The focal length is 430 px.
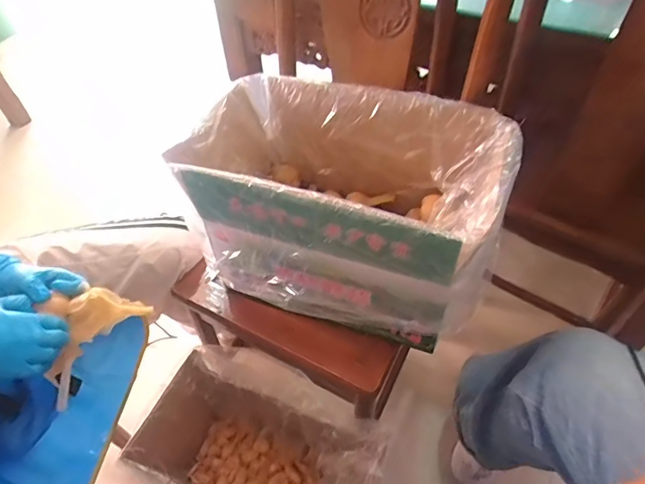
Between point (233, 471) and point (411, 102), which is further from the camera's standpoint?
point (233, 471)

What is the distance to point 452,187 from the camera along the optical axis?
63.9cm

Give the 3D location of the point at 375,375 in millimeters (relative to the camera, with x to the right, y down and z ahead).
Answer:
(78, 199, 644)

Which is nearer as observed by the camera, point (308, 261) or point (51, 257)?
point (308, 261)

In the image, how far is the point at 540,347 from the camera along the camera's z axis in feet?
1.96

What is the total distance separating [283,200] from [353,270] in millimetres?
136

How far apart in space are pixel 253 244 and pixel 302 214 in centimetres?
11.8

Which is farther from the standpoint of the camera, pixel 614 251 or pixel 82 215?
pixel 82 215

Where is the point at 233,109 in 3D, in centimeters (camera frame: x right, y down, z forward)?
(-13.5, -20.1, 66.0)

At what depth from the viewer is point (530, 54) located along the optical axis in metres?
0.71

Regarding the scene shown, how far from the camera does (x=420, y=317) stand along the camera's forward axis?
0.60 m

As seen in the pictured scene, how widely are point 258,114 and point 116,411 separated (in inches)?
21.35

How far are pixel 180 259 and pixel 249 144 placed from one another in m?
0.23

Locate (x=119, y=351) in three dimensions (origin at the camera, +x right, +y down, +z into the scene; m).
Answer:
(-0.333, 0.180, 0.711)

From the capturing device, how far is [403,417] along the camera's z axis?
0.94 metres

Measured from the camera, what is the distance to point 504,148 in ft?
1.76

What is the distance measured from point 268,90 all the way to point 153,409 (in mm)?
568

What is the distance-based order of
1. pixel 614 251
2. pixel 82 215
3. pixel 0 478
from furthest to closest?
pixel 82 215
pixel 614 251
pixel 0 478

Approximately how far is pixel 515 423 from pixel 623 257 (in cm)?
36.6

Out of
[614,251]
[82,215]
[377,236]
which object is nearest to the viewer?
[377,236]

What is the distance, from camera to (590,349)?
21.46 inches

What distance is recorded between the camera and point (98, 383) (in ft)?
2.31

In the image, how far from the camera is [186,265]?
756 mm
